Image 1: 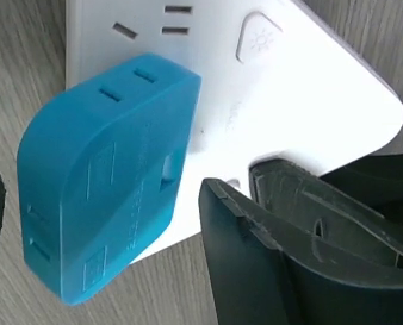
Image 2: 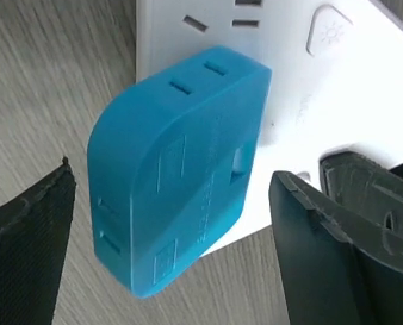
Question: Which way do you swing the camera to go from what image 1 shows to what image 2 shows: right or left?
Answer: left

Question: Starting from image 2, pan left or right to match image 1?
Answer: right

